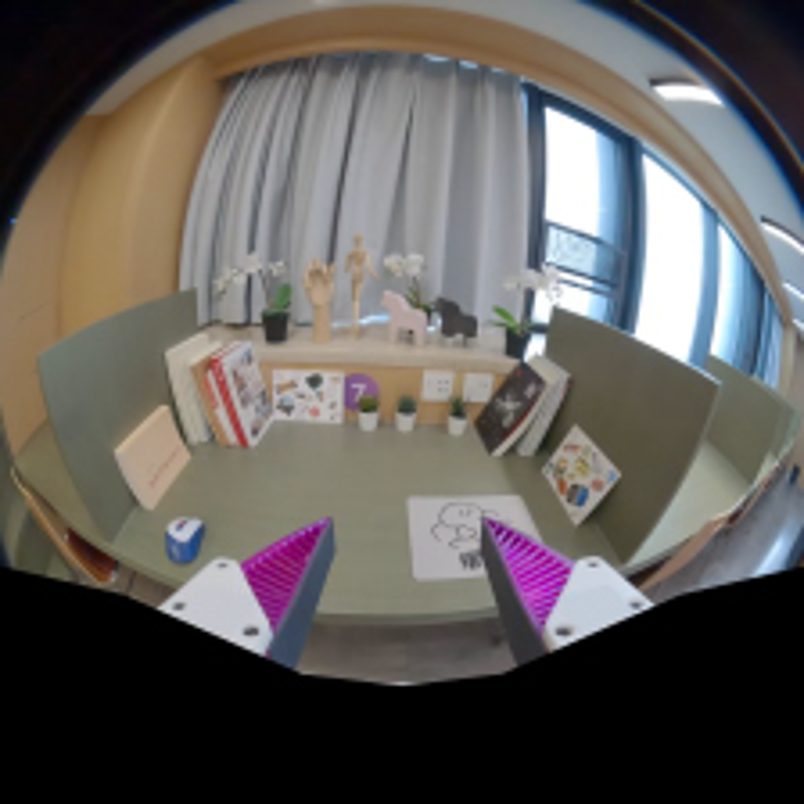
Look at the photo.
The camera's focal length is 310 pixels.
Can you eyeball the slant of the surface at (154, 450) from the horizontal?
79 deg.
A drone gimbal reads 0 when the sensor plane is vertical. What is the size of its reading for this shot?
26 deg.
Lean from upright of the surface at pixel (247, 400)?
12 deg.
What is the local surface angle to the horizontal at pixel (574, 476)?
70 deg.
